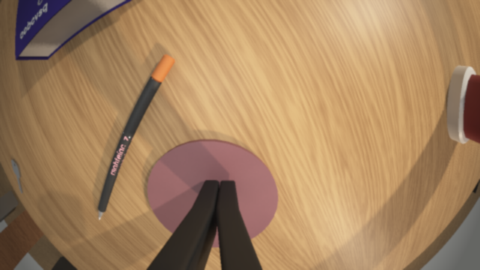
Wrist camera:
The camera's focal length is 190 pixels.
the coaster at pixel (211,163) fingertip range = 0.019 m.
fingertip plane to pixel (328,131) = 0.007 m.
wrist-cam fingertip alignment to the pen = 0.048 m left, 0.041 m up.
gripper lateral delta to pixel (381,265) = 0.222 m right.
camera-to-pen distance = 0.091 m.
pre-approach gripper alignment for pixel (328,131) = 0.066 m right, 0.036 m up.
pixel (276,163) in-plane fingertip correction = 0.033 m right, 0.016 m up.
